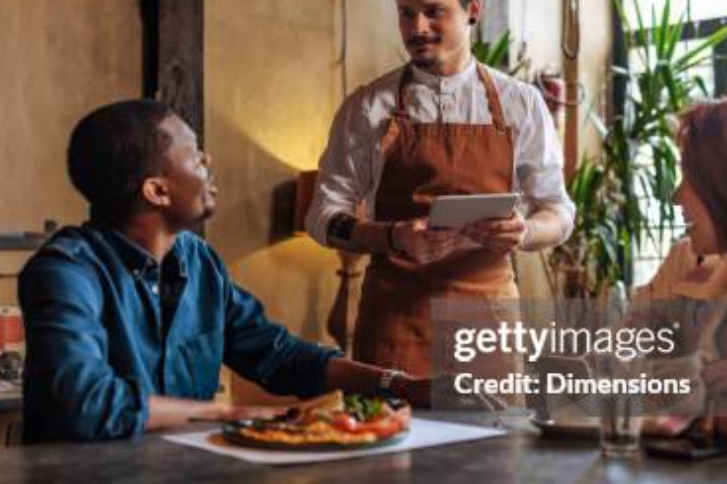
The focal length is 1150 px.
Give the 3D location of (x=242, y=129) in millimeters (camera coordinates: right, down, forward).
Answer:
(-532, -493, 5004)

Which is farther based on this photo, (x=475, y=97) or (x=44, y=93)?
(x=44, y=93)

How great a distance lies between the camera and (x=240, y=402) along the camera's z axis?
3.91 metres

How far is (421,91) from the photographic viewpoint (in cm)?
332

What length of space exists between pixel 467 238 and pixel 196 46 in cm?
212

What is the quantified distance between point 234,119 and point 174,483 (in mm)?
3600

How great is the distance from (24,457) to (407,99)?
189 cm

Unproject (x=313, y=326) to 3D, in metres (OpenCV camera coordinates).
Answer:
(-0.23, 0.39, 5.26)

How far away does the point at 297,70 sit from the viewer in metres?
5.24

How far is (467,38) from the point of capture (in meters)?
3.31

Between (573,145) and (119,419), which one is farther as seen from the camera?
(573,145)

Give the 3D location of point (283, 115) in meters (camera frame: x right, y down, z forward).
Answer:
(-0.36, -0.57, 5.18)

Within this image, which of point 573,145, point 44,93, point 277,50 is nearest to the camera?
point 44,93

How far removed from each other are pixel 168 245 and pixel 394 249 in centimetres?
78

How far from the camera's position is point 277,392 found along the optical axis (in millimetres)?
2495

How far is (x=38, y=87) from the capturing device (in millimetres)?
4305

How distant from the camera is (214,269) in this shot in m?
2.44

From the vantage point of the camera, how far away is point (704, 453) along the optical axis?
1657 mm

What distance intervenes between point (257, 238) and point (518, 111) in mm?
1973

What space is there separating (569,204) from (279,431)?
172 cm

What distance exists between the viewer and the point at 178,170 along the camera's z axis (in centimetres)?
234

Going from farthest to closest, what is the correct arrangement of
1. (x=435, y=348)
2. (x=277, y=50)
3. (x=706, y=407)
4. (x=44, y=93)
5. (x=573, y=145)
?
(x=573, y=145)
(x=277, y=50)
(x=44, y=93)
(x=435, y=348)
(x=706, y=407)

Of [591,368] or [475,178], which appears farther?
[475,178]
